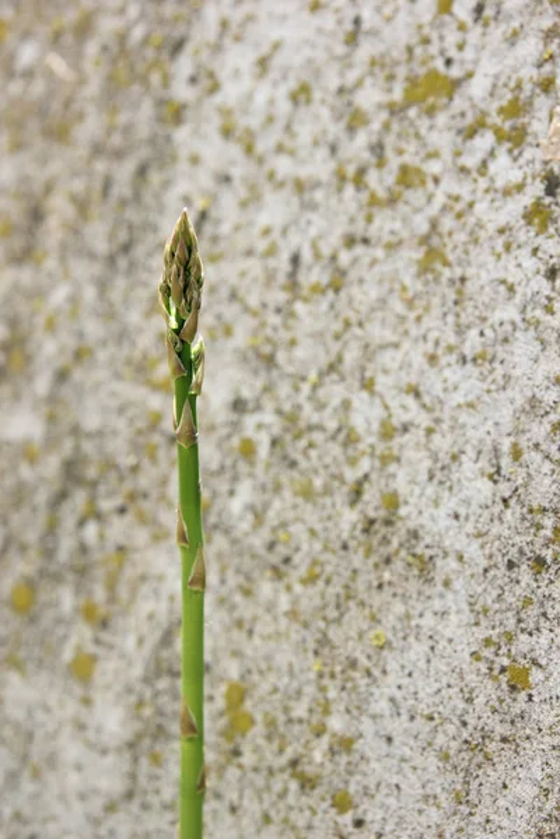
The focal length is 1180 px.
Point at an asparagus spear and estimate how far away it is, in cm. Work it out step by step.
Pixel: (188, 512)
Edges: (182, 216), (193, 836)
Apparent size = √((193 − 182)² + (836 − 216)²) = 620 px
Real size ≈ 16.0 cm
Depth = focal length × real size ÷ apparent size = 1180 × 16.0 ÷ 620 = 30.5 cm
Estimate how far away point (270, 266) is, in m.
0.390
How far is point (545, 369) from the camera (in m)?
0.329
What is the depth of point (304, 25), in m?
0.391
